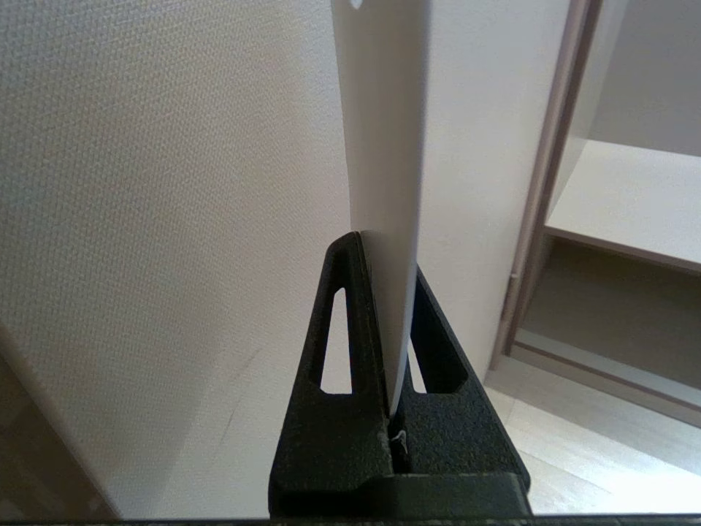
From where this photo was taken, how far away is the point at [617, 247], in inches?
approx. 36.6in
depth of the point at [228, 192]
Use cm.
approx. 15.9cm
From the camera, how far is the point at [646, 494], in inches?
approx. 37.1in
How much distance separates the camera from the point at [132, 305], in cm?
approx. 13.6cm
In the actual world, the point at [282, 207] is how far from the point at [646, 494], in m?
approx. 1.068m
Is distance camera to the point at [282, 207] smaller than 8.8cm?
nope
